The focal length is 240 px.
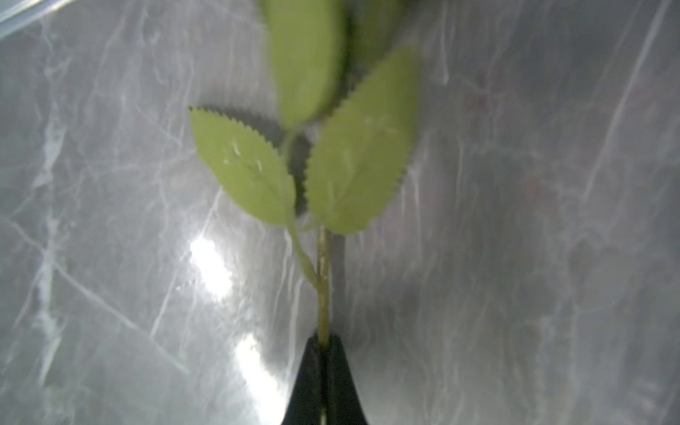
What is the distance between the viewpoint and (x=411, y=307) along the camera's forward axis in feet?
0.29

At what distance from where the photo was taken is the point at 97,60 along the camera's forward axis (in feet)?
0.28

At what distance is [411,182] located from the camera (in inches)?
3.31

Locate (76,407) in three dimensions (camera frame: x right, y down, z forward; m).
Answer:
(-0.102, 0.073, 0.096)

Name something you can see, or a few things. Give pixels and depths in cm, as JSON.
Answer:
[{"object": "stem", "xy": [323, 294], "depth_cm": 8.5}]

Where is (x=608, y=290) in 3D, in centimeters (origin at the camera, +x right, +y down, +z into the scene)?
(10.1, 2.5, 8.5)

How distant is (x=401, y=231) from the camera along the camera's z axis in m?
0.09

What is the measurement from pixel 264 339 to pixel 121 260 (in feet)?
0.20

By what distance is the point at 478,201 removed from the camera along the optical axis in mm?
84

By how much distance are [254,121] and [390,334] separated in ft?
0.29

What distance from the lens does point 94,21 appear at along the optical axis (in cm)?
8.4

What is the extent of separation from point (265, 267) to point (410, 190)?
5.9 centimetres

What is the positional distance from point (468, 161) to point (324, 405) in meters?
0.09

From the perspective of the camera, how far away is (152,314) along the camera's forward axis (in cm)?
9.2

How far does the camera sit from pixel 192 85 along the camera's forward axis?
0.276ft
